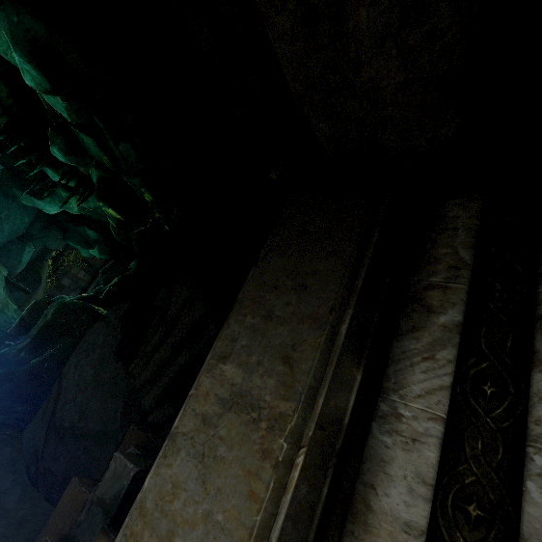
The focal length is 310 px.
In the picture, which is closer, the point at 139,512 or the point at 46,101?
the point at 139,512

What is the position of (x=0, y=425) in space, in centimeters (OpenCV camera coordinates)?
(-489, 280, 529)

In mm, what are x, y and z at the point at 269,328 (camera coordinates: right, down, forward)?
(-8, 243, 1294)

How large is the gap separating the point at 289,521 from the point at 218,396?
0.47 m

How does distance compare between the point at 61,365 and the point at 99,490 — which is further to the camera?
the point at 61,365

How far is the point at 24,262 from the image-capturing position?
22.3m

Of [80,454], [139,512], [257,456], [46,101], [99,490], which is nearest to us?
[257,456]

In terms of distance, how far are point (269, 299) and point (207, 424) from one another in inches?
22.2

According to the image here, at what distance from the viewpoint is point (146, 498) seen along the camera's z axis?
3.62ft

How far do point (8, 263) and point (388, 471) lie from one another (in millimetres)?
28032

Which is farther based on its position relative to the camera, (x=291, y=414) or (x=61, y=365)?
(x=61, y=365)

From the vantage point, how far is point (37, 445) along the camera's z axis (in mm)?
4151

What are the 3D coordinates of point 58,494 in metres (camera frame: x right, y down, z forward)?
(-2.48, 2.60, 3.43)

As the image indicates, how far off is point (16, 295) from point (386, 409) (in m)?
26.3

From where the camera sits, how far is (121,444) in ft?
11.2

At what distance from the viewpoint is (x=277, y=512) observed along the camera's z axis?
3.15ft

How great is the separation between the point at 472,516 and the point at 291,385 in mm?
594

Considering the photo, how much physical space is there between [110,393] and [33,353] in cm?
797

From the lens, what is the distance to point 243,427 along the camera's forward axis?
43.1 inches

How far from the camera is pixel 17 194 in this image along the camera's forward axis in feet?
58.2

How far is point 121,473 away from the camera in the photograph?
2.28 meters

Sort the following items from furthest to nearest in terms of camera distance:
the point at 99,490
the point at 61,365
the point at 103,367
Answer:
the point at 61,365, the point at 103,367, the point at 99,490

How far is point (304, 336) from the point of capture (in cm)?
120
